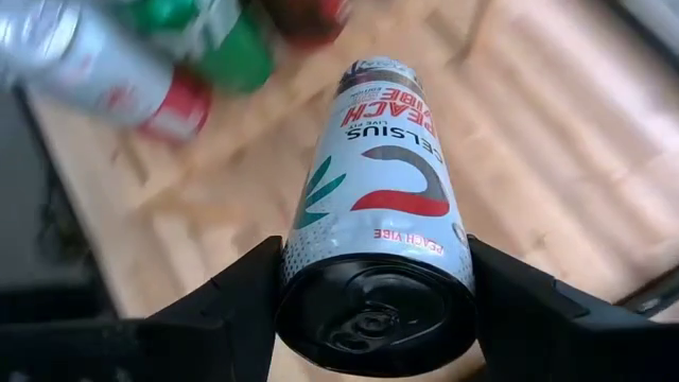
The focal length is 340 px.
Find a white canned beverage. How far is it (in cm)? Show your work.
Position in the image: (373, 202)
Edges: (296, 216), (459, 216)
Apparent size = 459 - 296 = 163 px
True size ≈ 4.7 cm
Distance = focal length * true size / apparent size = 340 * 4.7 / 163 = 9.8 cm
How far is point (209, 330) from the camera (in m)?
0.06
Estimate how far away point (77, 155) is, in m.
0.52
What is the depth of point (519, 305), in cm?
7.4
